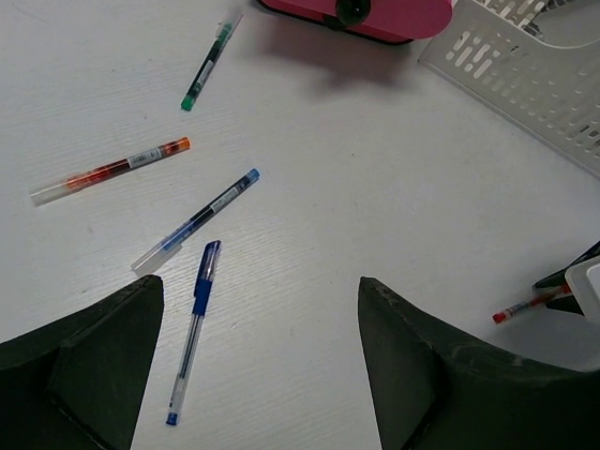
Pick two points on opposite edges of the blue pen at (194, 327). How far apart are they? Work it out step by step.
Actual size: about 14.7 cm
Edge pixels: (173, 424), (213, 241)
Size in pixels = sqrt((213 - 173)^2 + (424 - 241)^2) = 187 px
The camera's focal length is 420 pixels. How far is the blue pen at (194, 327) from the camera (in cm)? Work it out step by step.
Distance = focal length * actual size / size in pixels = 420 * 14.7 / 187 = 33.0 cm
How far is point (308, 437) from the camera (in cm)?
33.1
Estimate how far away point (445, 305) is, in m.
0.389
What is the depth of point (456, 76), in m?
0.473
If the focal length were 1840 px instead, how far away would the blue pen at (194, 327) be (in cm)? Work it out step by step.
Distance = focal length * actual size / size in pixels = 1840 * 14.7 / 187 = 144.6 cm
